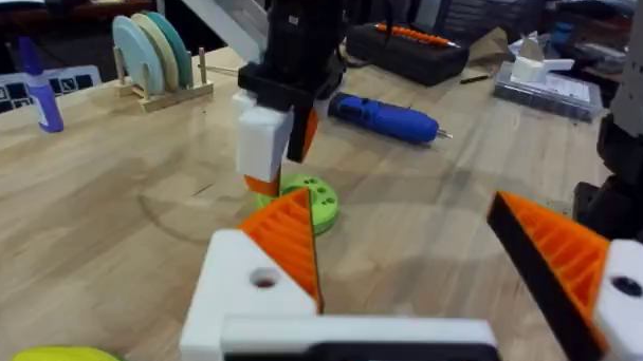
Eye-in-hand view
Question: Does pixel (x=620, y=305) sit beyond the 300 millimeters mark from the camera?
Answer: No

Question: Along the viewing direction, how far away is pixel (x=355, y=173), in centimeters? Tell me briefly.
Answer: Pixel (x=355, y=173) lies at roughly 50.8 centimeters from the camera.

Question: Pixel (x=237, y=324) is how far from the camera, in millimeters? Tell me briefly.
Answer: The z-distance from the camera to pixel (x=237, y=324) is 109 millimeters.

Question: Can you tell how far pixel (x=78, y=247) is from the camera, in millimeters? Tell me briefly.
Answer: From the lens, pixel (x=78, y=247) is about 351 millimeters away.

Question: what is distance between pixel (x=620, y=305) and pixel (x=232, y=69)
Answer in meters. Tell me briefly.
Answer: Pixel (x=620, y=305) and pixel (x=232, y=69) sit about 0.720 meters from each other.

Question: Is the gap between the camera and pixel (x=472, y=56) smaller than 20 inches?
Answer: No

